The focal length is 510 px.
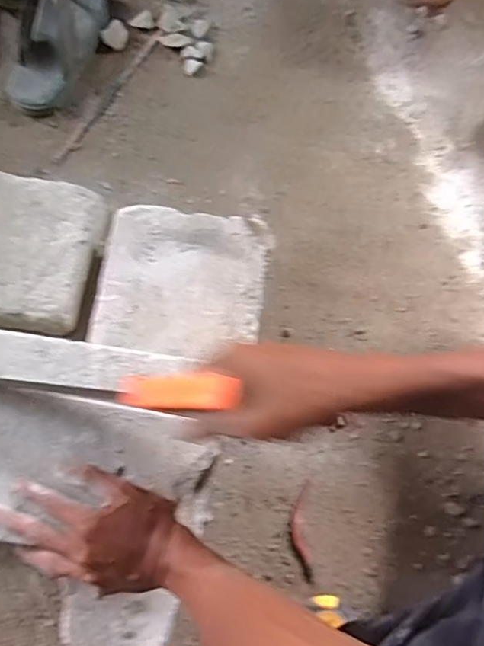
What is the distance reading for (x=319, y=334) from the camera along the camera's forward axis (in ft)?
2.35

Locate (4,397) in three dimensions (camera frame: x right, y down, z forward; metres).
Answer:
(-0.236, 0.074, 0.504)

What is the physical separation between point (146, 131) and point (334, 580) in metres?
0.69

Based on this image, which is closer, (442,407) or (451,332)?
(442,407)

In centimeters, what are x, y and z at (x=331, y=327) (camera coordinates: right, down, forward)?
(12.7, 0.7, 72.2)

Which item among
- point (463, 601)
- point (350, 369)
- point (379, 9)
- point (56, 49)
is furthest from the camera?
point (379, 9)

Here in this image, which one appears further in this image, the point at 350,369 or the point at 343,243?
the point at 343,243

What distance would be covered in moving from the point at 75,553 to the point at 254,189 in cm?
55.6

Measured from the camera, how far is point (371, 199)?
79.6cm

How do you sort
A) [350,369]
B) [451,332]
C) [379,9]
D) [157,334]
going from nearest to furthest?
[350,369] → [157,334] → [451,332] → [379,9]

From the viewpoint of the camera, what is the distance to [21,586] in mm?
599

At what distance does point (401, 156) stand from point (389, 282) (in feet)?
0.73

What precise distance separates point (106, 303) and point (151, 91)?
405mm

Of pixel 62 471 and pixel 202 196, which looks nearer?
pixel 62 471

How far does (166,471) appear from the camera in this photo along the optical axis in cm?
49.9

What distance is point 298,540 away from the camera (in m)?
0.63

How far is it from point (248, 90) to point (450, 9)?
40.8cm

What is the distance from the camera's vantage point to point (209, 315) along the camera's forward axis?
2.070 feet

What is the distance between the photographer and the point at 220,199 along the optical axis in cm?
77.9

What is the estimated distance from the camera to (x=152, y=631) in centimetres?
52.6

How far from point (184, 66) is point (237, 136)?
156 millimetres

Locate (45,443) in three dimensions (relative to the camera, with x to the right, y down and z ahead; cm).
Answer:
(-19.3, 11.8, 49.8)

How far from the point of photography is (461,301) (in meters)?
0.75
